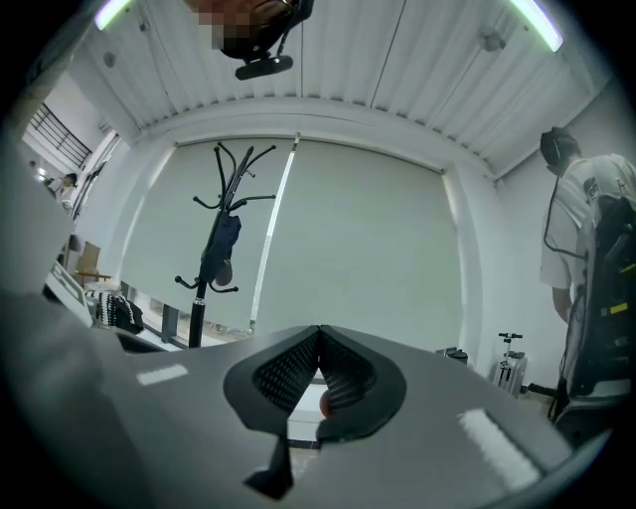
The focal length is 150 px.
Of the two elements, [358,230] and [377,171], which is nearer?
[358,230]

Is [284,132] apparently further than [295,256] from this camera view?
Yes

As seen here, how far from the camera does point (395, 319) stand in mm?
967

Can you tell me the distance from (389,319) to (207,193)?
184.9 cm

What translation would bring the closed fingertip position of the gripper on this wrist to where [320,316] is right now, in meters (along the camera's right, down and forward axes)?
(0.008, 0.375, 0.841)

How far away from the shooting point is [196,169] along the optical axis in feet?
3.987

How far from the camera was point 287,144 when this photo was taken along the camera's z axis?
1340mm

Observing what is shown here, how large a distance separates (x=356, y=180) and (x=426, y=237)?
807 mm

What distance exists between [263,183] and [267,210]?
0.285m

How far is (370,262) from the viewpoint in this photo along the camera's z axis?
1067 millimetres

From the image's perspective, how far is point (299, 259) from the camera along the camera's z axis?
104.2 centimetres

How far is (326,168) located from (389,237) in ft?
2.706

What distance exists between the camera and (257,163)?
1.254m

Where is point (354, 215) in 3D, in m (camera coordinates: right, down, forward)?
(0.270, -0.293, 1.161)

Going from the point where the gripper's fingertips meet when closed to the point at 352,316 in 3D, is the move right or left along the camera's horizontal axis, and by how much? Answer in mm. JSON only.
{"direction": "right", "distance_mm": 223}

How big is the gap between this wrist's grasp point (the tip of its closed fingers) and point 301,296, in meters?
0.911

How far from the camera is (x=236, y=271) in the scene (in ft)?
3.246

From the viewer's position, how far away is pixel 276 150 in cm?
130.9

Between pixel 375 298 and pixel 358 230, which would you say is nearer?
pixel 375 298

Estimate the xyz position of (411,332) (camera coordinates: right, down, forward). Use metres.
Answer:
(0.686, 0.604, 0.945)

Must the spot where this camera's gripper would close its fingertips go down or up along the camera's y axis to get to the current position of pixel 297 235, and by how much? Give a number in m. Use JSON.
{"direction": "up", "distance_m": 0.177}

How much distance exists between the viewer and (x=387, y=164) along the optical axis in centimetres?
135.4

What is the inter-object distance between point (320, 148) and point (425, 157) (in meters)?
1.186

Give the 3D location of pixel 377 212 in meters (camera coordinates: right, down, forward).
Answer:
(0.472, -0.330, 1.184)

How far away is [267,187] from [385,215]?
1019 millimetres
